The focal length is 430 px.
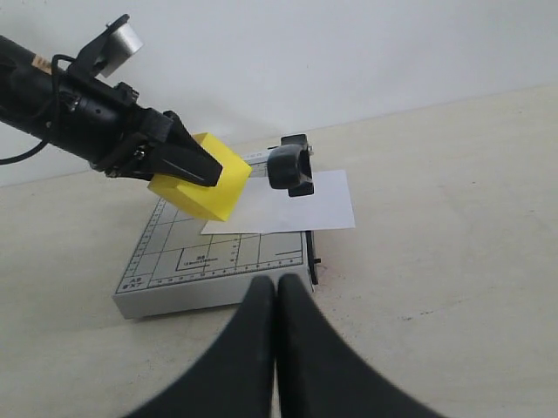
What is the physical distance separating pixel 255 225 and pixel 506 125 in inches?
14.22

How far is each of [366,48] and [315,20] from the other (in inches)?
3.29

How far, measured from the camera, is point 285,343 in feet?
0.296

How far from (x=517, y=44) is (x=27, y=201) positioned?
2.538ft

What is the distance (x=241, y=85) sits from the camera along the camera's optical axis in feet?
2.138

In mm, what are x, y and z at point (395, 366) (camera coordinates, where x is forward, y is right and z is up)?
(309, 84, -125)

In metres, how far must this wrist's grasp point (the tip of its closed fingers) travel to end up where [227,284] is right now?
0.262

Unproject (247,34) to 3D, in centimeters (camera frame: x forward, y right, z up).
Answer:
(60.8, -4.3, 22.0)

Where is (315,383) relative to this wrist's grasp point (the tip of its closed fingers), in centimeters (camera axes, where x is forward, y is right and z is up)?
(-5.2, 0.6, 0.2)

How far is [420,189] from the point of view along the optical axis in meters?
0.482

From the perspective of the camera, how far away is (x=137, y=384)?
0.347m

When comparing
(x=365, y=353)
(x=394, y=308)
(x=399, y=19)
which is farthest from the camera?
(x=399, y=19)

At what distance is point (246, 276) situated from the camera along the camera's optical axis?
14.55 inches

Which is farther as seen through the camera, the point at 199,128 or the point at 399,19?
the point at 199,128

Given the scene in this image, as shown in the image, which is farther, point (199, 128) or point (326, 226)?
point (199, 128)

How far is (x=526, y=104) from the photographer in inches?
23.35

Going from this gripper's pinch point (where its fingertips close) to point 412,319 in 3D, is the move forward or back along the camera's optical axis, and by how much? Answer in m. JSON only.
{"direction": "forward", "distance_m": 0.219}

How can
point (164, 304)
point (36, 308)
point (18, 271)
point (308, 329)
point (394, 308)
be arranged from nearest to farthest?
point (308, 329), point (394, 308), point (164, 304), point (36, 308), point (18, 271)

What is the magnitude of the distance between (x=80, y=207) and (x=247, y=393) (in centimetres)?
63.8

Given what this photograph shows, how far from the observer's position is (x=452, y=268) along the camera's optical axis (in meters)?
0.373

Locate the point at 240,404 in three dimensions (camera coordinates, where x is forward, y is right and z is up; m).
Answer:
(0.061, -0.005, -0.030)

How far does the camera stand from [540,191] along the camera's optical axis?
433mm

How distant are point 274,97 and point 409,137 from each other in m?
0.211

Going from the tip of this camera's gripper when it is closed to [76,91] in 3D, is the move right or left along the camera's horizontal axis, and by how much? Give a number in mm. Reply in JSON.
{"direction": "left", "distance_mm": 149}

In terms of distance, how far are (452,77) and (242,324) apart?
635 mm

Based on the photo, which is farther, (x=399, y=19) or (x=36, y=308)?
(x=399, y=19)

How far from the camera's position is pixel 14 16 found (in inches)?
23.85
